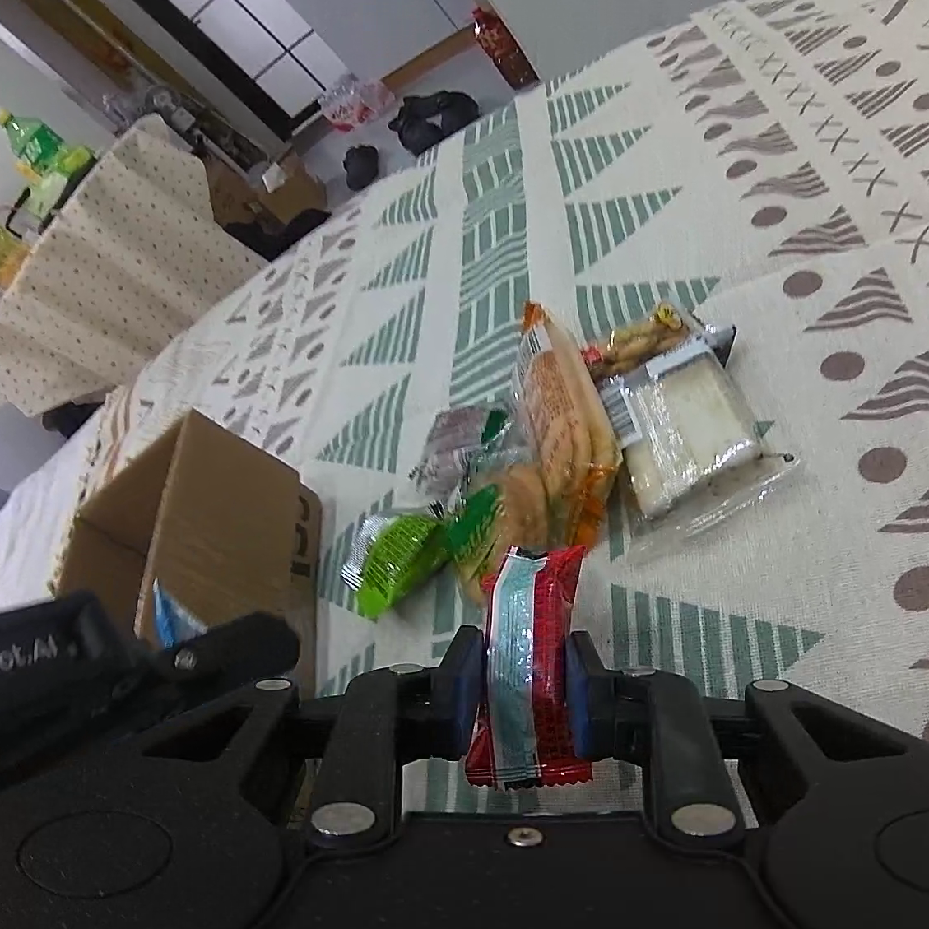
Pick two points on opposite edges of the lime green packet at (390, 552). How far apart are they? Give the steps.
Real size ≈ 3.7 cm
Endpoints: (364, 517), (416, 587)
Size in the image = √((416 − 364)² + (587 − 517)²) = 87 px
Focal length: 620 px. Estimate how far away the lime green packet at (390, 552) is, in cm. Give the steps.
Depth = focal length × real size / size in the image = 620 × 3.7 / 87 = 26.4 cm
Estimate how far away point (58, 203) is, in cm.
64.4
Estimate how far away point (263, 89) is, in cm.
243.7
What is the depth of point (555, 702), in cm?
11.8
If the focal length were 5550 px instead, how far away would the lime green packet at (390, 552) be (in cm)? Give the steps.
Depth = focal length × real size / size in the image = 5550 × 3.7 / 87 = 236.0 cm
